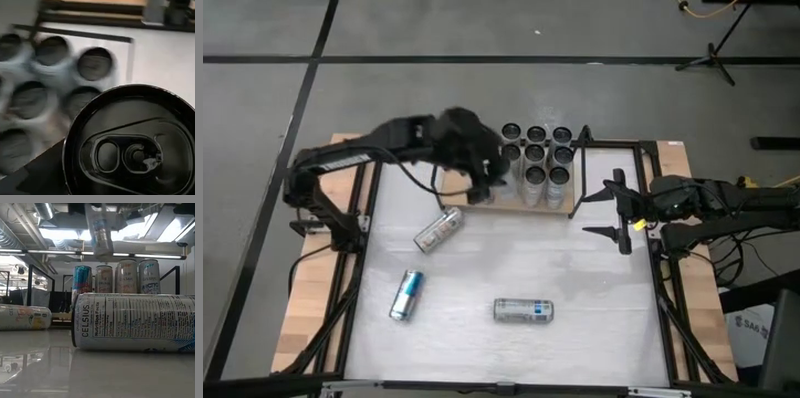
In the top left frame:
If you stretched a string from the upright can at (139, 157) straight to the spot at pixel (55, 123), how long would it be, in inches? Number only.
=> 8.5
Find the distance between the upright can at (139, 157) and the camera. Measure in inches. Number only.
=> 3.2
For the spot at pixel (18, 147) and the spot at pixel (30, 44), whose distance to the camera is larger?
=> spot at pixel (30, 44)
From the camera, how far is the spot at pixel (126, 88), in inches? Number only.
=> 3.5
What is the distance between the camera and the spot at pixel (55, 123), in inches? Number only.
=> 11.2
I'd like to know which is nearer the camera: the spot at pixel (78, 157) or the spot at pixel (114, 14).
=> spot at pixel (78, 157)
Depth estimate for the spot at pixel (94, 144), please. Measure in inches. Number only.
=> 3.3
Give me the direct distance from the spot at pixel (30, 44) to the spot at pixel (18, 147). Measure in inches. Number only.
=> 5.8
